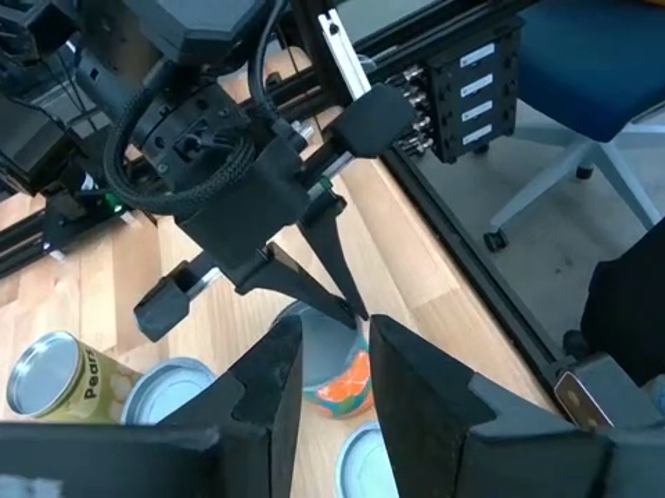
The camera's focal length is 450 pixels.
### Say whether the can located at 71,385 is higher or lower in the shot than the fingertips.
In the shot, the can located at 71,385 appears lower than the fingertips.

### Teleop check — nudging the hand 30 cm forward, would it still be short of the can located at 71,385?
No.

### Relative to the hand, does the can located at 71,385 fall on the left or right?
Hmm, left.

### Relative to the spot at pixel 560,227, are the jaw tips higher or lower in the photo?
In the photo, the jaw tips appear lower than the spot at pixel 560,227.

